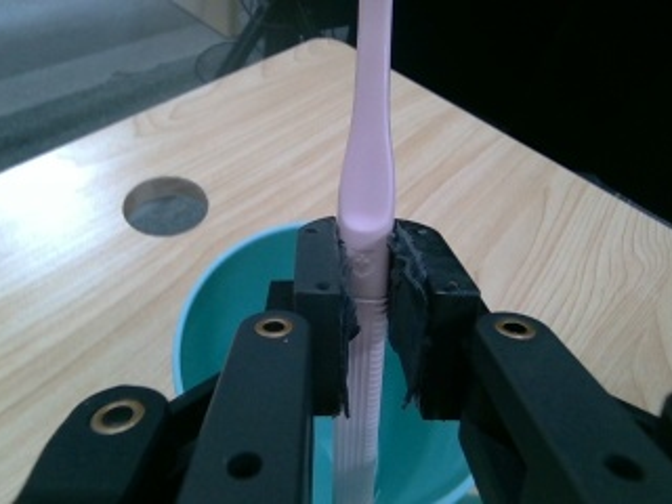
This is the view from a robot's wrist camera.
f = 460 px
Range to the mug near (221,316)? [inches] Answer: About 5.7 in.
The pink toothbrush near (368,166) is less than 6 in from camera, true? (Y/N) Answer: Y
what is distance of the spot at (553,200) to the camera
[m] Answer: I'd estimate 0.342 m.
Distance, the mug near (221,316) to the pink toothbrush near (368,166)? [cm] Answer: ~7.8 cm
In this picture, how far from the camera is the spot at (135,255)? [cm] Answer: It's 24.8 cm away.
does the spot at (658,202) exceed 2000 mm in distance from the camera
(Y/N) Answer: N
